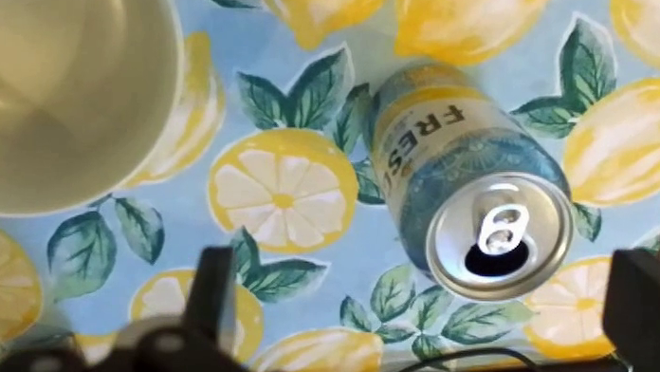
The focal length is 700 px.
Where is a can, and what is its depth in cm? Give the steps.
Position in the image: (472, 182)
Edges: (403, 246), (518, 125)
Size in pixels = sqrt((518 - 403)^2 + (246 - 125)^2) = 167 px
True size: about 6.2 cm
Distance = focal length * true size / size in pixels = 700 * 6.2 / 167 = 26.0 cm
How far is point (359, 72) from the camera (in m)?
0.344
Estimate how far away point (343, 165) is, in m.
0.365
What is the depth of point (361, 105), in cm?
35.2
